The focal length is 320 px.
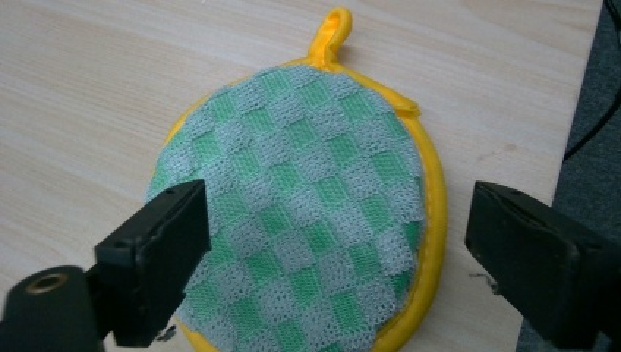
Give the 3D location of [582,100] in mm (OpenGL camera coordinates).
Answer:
(639, 176, -742)

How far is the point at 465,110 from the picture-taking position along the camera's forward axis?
139 millimetres

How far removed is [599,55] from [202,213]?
3.389 ft

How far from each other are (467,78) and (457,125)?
23 millimetres

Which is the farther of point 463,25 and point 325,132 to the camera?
point 463,25

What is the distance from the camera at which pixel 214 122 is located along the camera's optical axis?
120mm

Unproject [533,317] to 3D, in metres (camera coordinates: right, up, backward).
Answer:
(0.048, -0.030, -0.067)

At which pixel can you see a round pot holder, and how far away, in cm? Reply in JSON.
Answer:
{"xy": [308, 182], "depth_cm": 11.0}

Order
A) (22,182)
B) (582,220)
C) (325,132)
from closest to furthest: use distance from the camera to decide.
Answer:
1. (325,132)
2. (22,182)
3. (582,220)

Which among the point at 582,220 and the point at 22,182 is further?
the point at 582,220

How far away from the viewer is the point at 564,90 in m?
0.135

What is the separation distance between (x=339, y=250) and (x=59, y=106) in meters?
0.170

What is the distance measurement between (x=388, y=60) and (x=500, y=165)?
67 millimetres

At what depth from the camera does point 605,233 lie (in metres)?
0.672

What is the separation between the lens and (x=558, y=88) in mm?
135

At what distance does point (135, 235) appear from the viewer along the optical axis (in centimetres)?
6.3

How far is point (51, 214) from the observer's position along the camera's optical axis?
0.509ft

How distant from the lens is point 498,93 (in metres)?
0.138
